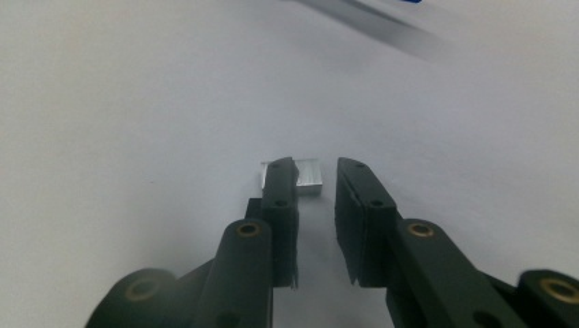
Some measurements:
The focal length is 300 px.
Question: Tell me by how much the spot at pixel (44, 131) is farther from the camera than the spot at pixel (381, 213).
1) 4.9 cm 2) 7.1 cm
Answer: 2) 7.1 cm

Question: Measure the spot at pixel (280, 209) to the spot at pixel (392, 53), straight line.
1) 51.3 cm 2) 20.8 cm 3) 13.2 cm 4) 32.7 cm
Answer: 3) 13.2 cm

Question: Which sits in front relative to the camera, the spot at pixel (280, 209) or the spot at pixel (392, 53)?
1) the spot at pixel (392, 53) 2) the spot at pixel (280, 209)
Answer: 2) the spot at pixel (280, 209)

